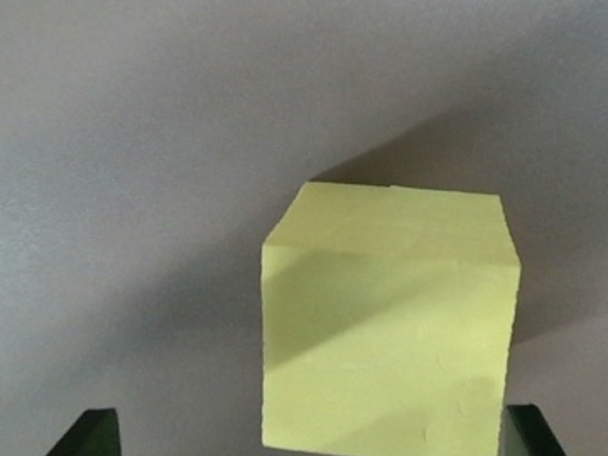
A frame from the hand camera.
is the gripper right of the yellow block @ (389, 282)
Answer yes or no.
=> No.
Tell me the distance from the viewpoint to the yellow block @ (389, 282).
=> It's 0.16 metres away.
